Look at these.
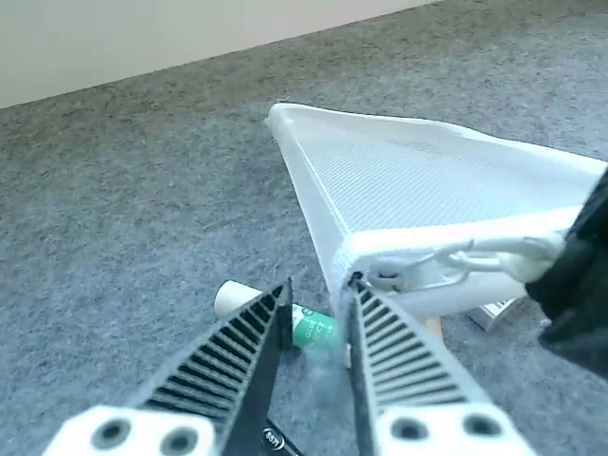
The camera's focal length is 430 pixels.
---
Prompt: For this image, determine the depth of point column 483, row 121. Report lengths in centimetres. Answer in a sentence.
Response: The image puts point column 483, row 121 at a depth of 33.0 cm.

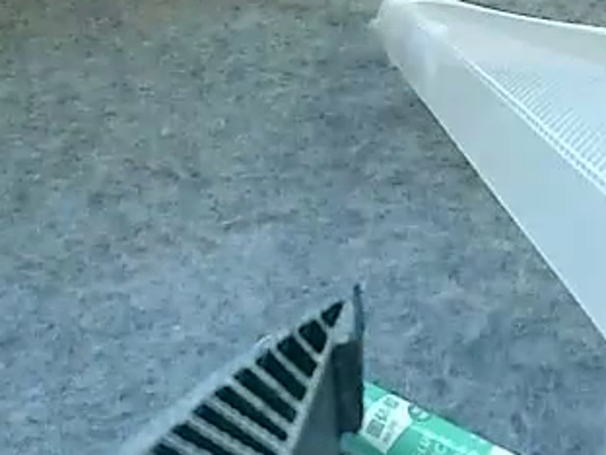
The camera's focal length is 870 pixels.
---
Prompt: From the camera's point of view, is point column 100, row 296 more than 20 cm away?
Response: Yes

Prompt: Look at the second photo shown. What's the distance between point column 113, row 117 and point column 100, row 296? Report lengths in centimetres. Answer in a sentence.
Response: distance from point column 113, row 117 to point column 100, row 296 is roughly 9.5 cm

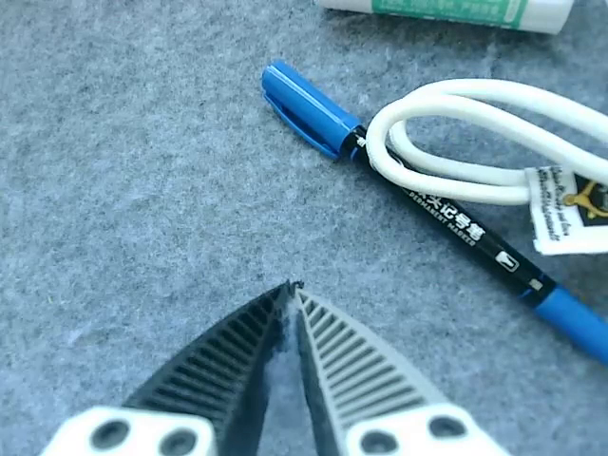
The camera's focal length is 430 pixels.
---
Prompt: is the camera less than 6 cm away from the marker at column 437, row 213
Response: No

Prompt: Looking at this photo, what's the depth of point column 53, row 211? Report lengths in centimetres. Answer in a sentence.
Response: In camera coordinates, point column 53, row 211 has a depth of 17.0 cm.

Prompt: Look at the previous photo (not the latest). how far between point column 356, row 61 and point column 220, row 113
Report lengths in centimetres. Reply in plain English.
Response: Straight-line distance, point column 356, row 61 to point column 220, row 113: 6.6 cm.

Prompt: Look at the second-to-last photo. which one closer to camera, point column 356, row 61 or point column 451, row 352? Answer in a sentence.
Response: For point column 356, row 61 versus point column 451, row 352, closer to the camera is point column 451, row 352.

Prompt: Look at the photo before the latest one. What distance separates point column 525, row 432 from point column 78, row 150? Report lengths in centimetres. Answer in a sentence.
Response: Point column 78, row 150 lies at a distance from point column 525, row 432 of about 20.6 cm.

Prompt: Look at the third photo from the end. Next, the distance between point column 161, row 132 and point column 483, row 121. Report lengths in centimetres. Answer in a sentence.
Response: The actual distance between point column 161, row 132 and point column 483, row 121 is close to 25.9 cm.

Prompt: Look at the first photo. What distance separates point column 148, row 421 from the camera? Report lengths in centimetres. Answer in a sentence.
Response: Relative to the camera, point column 148, row 421 sits at a depth of 7.5 cm.

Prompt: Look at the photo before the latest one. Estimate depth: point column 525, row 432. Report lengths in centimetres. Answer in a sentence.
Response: The z-distance from the camera to point column 525, row 432 is 25.6 cm.

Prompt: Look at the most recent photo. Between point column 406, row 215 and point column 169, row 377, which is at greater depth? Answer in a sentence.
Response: Of point column 406, row 215 and point column 169, row 377, the more distant from the viewpoint is point column 406, row 215.

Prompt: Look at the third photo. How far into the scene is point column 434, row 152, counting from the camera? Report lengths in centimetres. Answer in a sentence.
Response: Point column 434, row 152 is at a depth of 14.7 cm.

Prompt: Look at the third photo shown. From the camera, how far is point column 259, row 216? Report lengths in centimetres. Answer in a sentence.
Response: The range from the camera to point column 259, row 216 is 15.1 cm.

